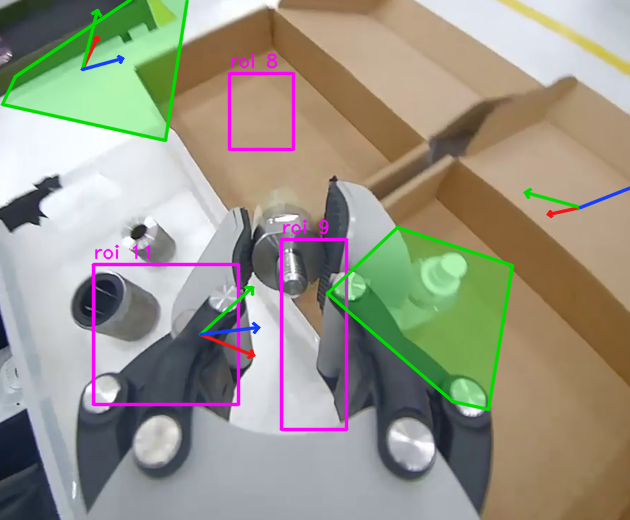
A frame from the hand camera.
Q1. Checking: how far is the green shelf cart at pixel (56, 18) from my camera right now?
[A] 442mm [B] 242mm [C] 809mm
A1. C

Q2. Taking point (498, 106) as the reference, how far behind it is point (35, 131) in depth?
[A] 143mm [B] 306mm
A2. A

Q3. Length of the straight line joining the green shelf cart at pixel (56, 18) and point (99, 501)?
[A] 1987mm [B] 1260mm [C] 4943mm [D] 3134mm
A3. B

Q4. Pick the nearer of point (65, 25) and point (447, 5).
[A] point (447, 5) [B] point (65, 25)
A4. B

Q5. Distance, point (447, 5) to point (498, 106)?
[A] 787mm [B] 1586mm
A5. B

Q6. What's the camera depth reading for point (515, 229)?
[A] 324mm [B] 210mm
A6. A

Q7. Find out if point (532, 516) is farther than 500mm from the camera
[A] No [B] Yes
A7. A

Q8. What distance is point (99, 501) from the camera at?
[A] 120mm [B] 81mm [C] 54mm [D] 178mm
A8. C

